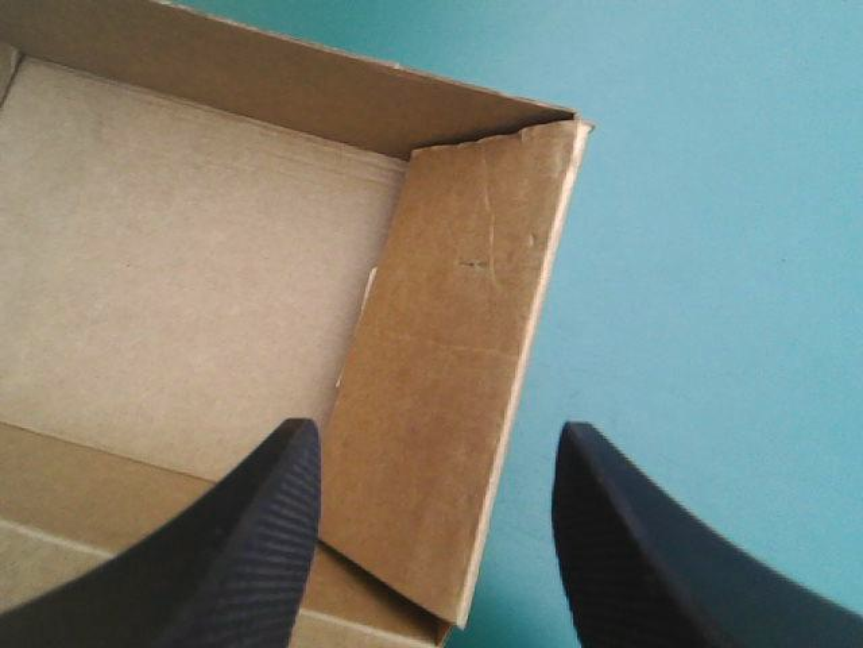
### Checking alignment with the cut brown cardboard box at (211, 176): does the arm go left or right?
Left.

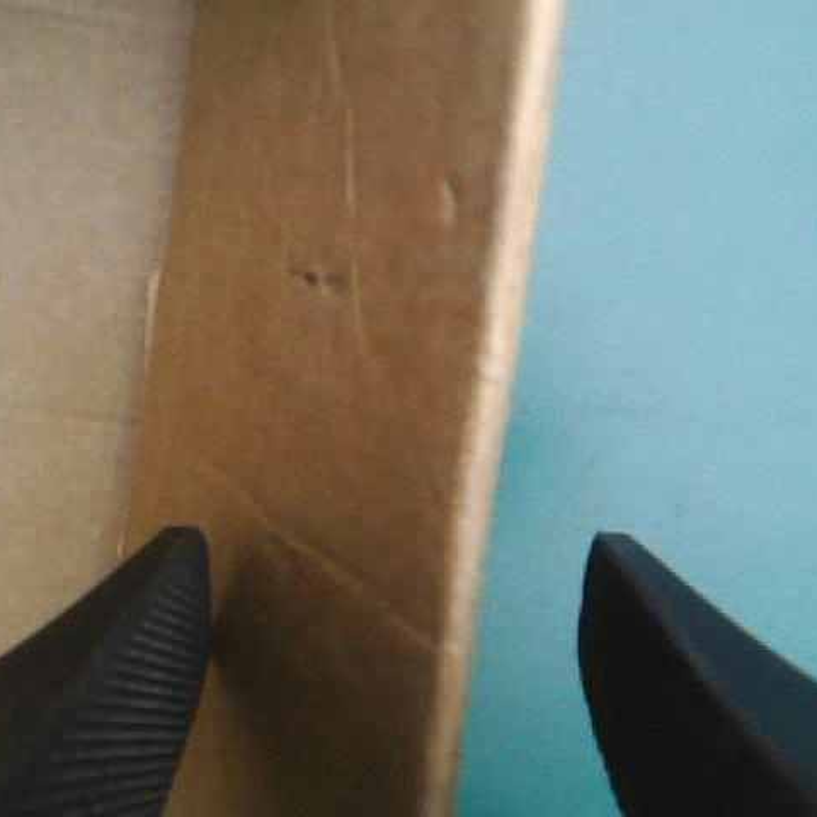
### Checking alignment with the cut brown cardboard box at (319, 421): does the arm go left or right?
Left.

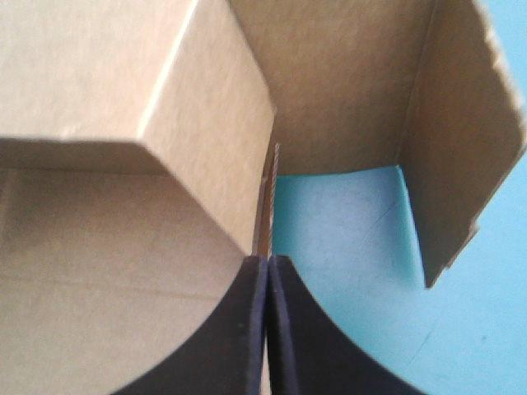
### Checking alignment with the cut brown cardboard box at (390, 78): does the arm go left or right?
Right.

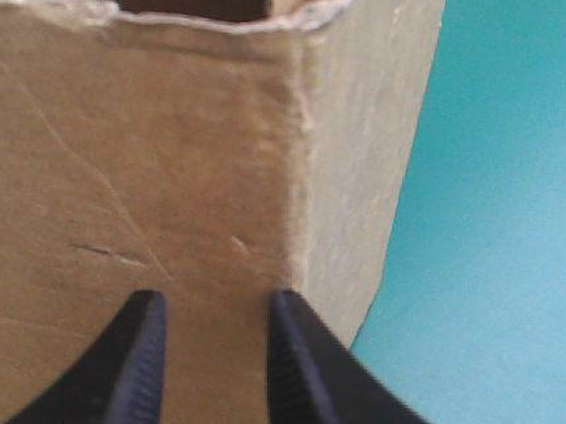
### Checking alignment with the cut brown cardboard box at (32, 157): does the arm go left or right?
Left.

